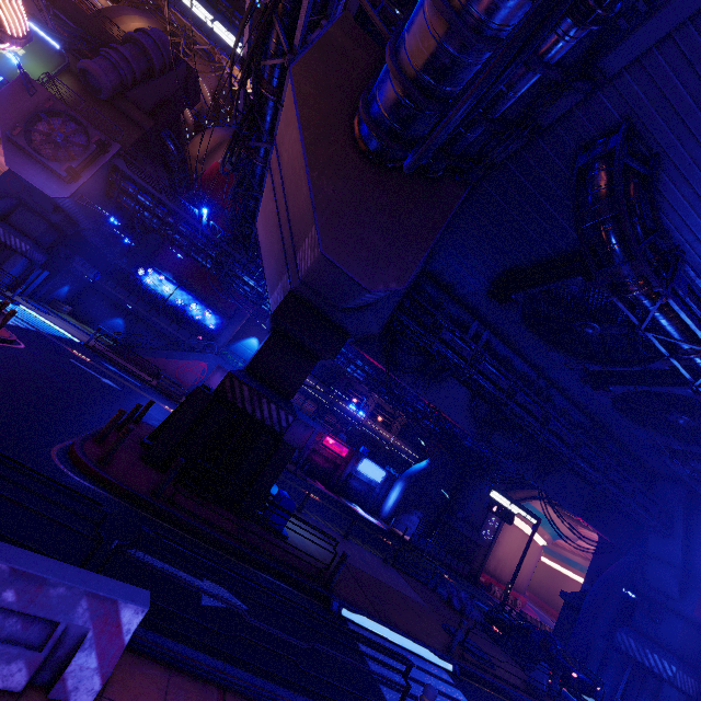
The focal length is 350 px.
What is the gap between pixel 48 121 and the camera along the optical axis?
24297 mm

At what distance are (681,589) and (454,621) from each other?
46.5 feet

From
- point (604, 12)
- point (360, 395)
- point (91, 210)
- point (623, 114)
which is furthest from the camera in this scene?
point (360, 395)

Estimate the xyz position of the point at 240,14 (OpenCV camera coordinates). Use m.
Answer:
(-15.74, -48.01, 50.12)

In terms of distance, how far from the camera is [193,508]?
967 centimetres

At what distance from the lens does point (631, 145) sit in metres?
8.05

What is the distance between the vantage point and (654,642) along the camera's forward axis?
758 inches

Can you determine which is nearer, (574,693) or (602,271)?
(602,271)

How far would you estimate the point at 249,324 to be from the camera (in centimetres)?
5459

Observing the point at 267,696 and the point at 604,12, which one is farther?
the point at 604,12

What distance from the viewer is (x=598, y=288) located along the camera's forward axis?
413 inches

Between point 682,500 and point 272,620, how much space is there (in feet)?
79.6

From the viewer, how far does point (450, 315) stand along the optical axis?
1822 centimetres

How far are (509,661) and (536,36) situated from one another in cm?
2127

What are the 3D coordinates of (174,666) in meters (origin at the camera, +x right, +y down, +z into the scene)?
(-2.28, 4.11, 4.55)

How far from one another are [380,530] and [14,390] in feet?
91.8

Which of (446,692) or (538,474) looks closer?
(446,692)

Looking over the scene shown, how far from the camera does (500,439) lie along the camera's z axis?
68.7 ft

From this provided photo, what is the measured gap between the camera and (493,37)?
20.4 ft

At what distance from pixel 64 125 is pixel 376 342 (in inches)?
1071

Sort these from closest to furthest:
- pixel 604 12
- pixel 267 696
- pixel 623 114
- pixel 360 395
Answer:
pixel 267 696
pixel 604 12
pixel 623 114
pixel 360 395

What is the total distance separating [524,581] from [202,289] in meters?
55.6

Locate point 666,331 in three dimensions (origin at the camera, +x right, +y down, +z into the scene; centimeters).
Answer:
(781, -47, 866)
